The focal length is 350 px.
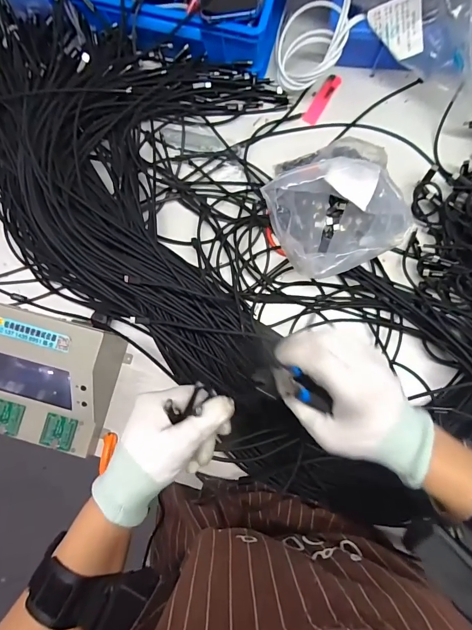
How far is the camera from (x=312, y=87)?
1.703ft

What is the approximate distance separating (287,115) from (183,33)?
170 mm

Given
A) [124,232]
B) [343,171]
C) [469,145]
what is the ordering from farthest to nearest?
[469,145]
[124,232]
[343,171]

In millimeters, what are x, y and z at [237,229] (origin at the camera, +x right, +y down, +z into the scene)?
(2, -116, 490)

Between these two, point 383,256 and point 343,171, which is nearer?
point 343,171

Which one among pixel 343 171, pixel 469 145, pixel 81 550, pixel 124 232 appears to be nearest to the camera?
pixel 81 550

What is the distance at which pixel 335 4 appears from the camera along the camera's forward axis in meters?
0.450

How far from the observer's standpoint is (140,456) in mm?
254

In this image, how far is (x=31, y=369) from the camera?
420mm

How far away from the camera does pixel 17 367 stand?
424 mm

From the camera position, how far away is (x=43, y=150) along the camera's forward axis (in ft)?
1.465

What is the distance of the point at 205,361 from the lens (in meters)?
0.430

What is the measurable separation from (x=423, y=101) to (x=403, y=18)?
11.5cm

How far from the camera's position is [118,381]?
0.480m

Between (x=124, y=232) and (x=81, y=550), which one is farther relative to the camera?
(x=124, y=232)

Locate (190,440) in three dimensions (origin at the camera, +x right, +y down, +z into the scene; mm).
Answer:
(-33, 92, 254)

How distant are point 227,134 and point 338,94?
0.175 meters

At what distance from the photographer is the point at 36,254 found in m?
0.489

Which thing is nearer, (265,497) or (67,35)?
(265,497)

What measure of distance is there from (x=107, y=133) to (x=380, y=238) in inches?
15.20

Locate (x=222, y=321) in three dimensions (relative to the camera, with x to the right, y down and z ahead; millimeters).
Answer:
(-15, 8, 416)

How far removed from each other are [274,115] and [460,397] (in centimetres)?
45.3
